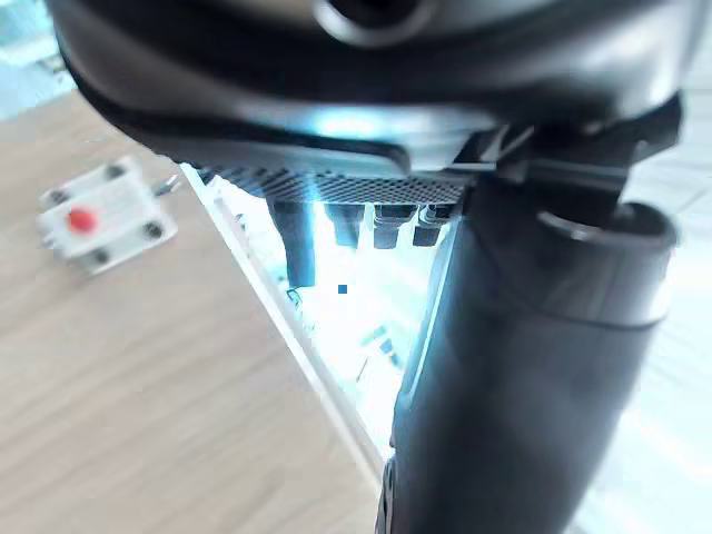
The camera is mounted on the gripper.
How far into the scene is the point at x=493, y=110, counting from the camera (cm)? Around 3.8 cm.
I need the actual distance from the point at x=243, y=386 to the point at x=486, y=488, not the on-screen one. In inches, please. They're about 3.9 in apart.
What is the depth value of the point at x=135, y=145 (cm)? 9.7 cm or so.
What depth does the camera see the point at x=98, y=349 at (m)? Roughly 0.104 m from the viewpoint.
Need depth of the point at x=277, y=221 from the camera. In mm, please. The camera is 80 mm from the point at x=277, y=221.
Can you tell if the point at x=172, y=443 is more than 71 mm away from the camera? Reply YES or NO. YES
